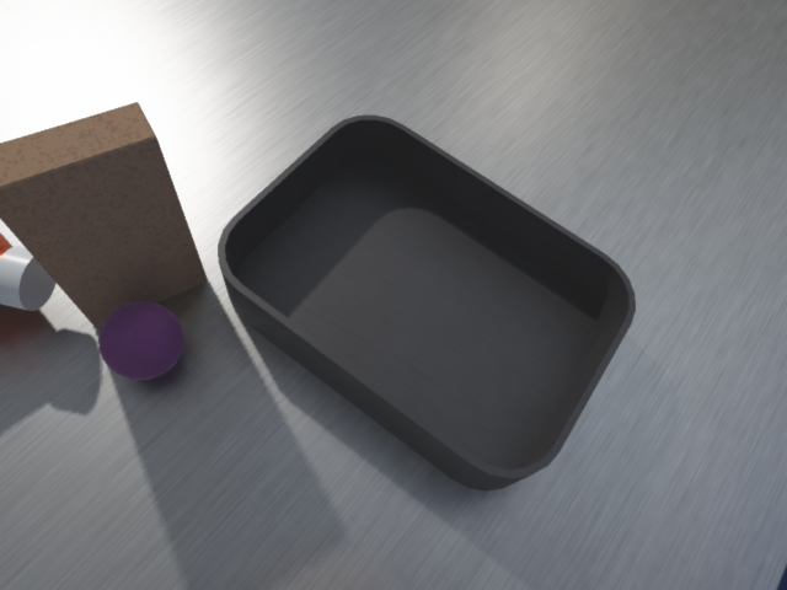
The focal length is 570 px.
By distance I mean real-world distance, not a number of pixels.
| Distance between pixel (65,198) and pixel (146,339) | 7.8 cm |
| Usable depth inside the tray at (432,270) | 3.9 cm |
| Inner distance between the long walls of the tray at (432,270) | 13.8 cm |
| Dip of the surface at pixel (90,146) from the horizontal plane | 0° |
